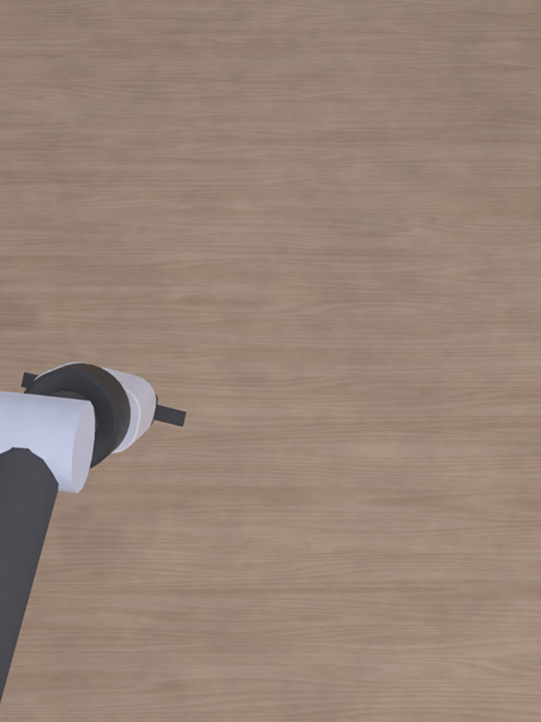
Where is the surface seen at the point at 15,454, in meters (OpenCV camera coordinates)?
(-0.140, 0.051, 0.570)

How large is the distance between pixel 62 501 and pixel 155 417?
219 millimetres

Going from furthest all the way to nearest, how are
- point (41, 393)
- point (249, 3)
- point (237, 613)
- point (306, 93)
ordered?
point (249, 3)
point (306, 93)
point (237, 613)
point (41, 393)

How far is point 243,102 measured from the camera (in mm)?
1209

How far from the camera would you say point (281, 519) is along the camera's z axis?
3.069 ft

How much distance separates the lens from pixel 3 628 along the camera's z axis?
1.701 feet

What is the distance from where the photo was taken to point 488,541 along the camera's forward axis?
3.041ft

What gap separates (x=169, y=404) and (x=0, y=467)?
432 millimetres

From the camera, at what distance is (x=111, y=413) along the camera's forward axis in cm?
66.6

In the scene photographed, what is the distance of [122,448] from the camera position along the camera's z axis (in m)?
0.710

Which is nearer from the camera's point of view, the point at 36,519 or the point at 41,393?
the point at 36,519

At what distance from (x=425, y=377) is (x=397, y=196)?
0.231 m

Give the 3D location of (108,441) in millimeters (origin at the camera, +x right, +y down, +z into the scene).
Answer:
(-104, 51, 668)

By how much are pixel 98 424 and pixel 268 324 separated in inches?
15.79

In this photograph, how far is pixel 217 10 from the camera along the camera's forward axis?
4.239 ft

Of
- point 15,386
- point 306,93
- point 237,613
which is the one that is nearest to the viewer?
point 237,613

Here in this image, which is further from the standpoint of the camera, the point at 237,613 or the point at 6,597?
the point at 237,613

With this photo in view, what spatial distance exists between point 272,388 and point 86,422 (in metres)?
0.423

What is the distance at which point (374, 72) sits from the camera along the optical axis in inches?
48.72

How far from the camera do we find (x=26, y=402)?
0.587 metres

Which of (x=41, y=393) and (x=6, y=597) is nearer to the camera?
(x=6, y=597)

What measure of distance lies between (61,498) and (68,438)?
1.271ft

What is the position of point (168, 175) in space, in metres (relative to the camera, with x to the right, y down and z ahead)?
(-0.113, -0.204, 1.148)
